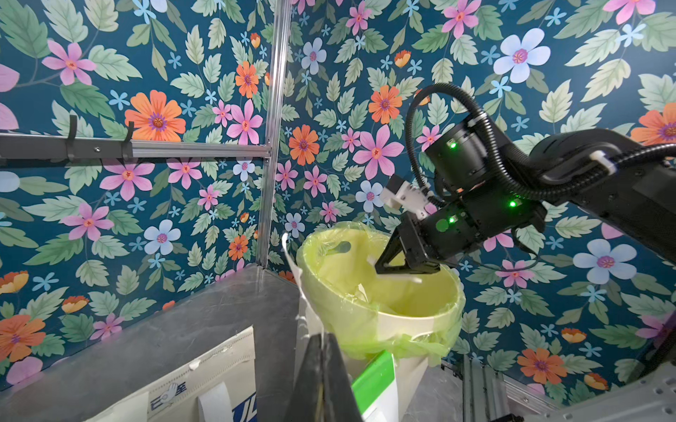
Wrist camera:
Tell me the distance between the camera and the spot at pixel (136, 101).
Answer:
Around 0.473 m
Depth to the green-lined bin @ (402, 321), please.
Answer:
Around 0.286 m
Please identify which of the spot at pixel (364, 37) and the spot at pixel (418, 369) is nearest the camera.
Answer:
The spot at pixel (418, 369)
Next, the distance between the green-lined bin @ (402, 321) and the spot at pixel (236, 282).
Answer:
Around 0.641 m
How far does the camera sit from the spot at pixel (568, 55)?
Answer:
Around 0.445 m
I want to know how far the spot at pixel (348, 303) is from the camera.
Answer:
Around 0.304 m
